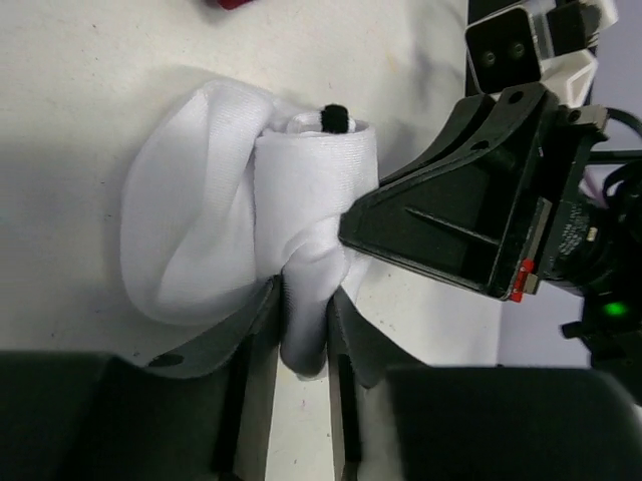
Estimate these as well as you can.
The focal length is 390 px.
- the surface at (72, 381) distance from viewpoint: 0.039 m
- camera depth of the surface at (362, 192): 0.155 m
- the surface at (362, 192) to the surface at (126, 120) dist: 0.085 m
- the surface at (435, 303) range from camera: 0.365 m
- distance between the surface at (483, 353) and the surface at (435, 303): 0.267 m
- sensor-to-surface at (346, 319) distance: 0.109 m
